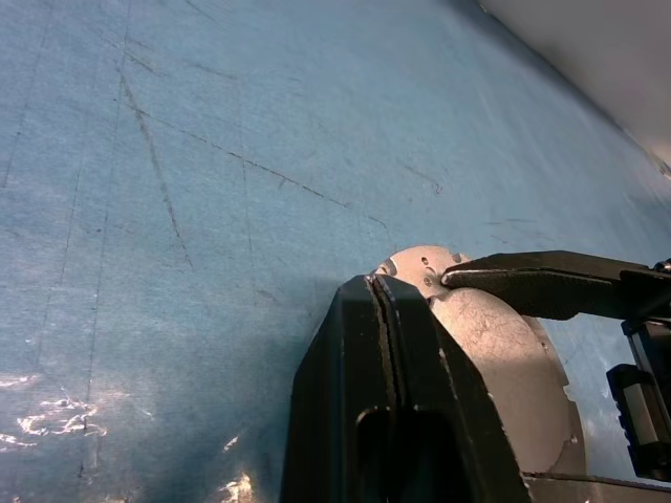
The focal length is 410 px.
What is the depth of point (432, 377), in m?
0.065
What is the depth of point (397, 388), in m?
0.065
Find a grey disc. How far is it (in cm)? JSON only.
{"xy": [504, 368], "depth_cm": 11.7}
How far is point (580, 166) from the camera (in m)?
0.450
